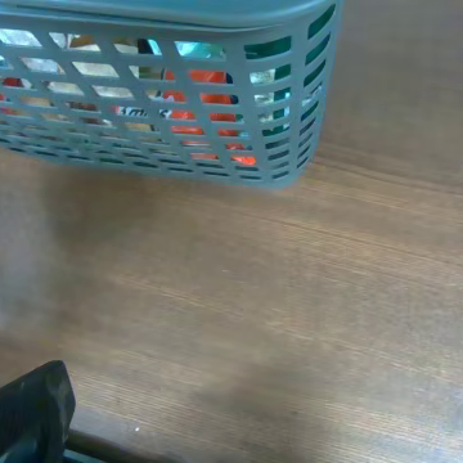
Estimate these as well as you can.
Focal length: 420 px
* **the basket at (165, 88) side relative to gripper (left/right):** left
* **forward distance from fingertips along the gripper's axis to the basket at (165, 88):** 201 mm
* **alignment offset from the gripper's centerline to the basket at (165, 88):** left by 73 mm, up by 44 mm
